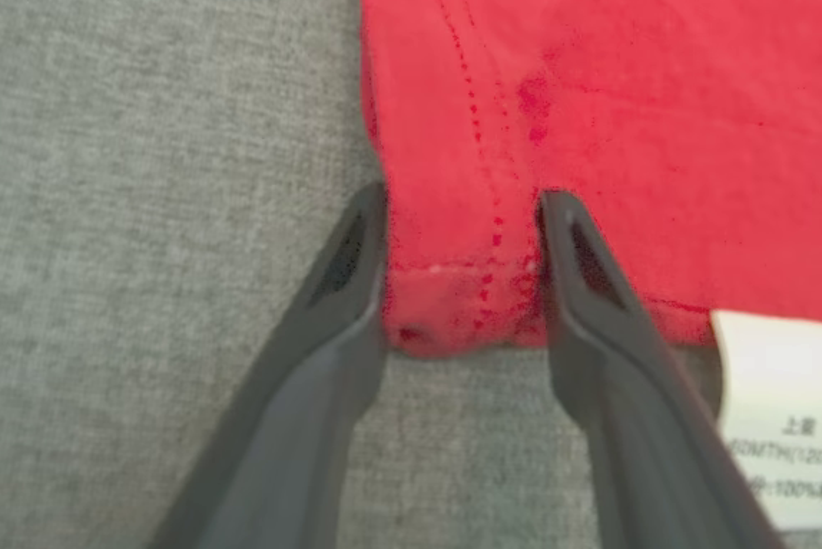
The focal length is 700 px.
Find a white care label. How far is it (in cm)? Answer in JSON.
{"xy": [798, 409], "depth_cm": 9.6}
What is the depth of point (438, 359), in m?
0.095
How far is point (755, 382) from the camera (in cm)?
9.6
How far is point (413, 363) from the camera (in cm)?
9.4
